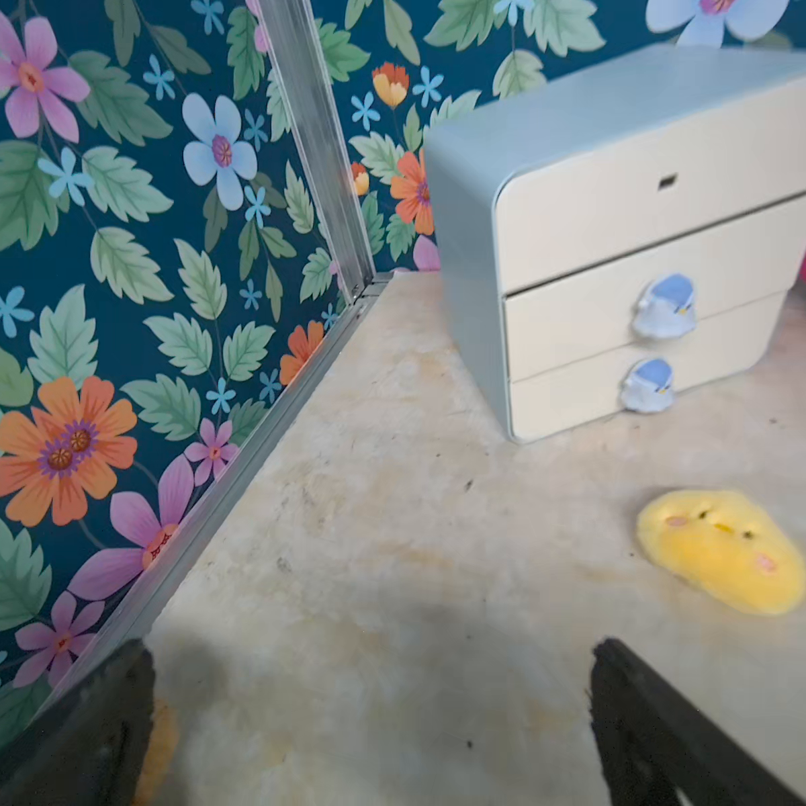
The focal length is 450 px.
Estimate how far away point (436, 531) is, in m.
0.279
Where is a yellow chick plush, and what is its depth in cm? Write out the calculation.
Pixel: (706, 532)
Edges: (702, 589), (751, 502)
Apparent size = √((751 - 702)² + (589 - 502)²) = 100 px
Physical size ≈ 4.6 cm
Distance = focal length × physical size / apparent size = 450 × 4.6 / 100 = 20.7 cm
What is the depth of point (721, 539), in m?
0.205
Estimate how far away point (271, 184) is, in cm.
46.5
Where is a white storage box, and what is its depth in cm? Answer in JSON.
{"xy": [652, 169], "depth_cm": 21.3}
